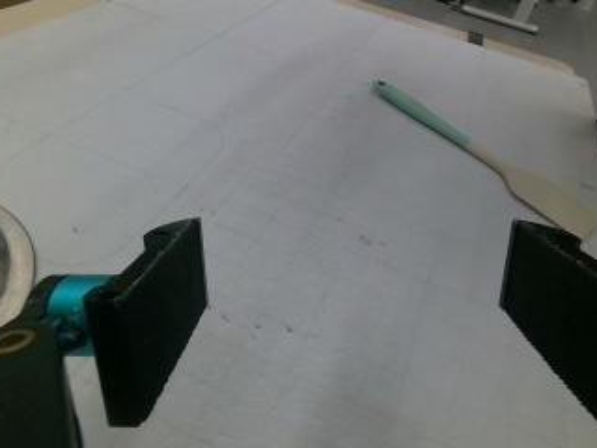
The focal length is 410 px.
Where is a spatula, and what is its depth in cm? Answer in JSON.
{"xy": [536, 191], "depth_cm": 29.6}
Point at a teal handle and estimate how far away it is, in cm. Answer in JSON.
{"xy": [390, 94], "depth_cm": 35.1}
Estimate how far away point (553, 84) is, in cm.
44.0
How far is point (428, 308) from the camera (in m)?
0.210
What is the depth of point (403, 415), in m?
0.170
